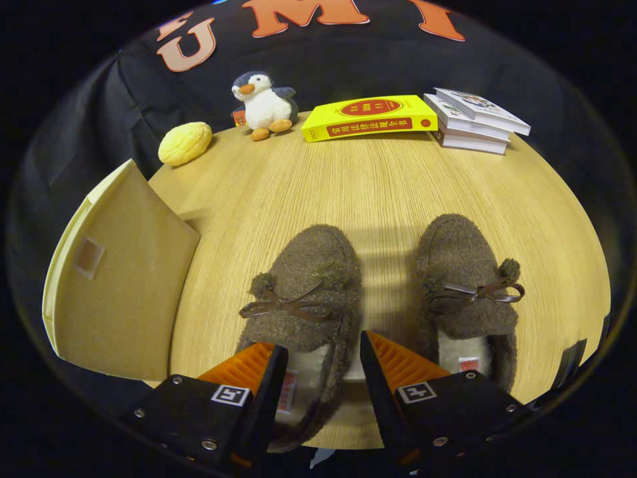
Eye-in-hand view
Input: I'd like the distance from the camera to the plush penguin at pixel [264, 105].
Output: It's about 42.5 cm away.
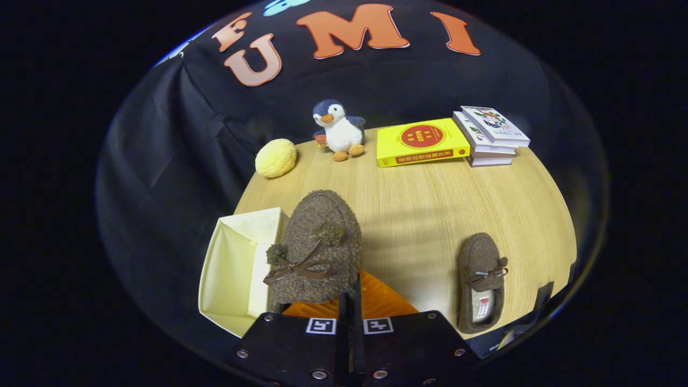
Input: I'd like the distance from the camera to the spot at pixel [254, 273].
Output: It's about 38.4 cm away.
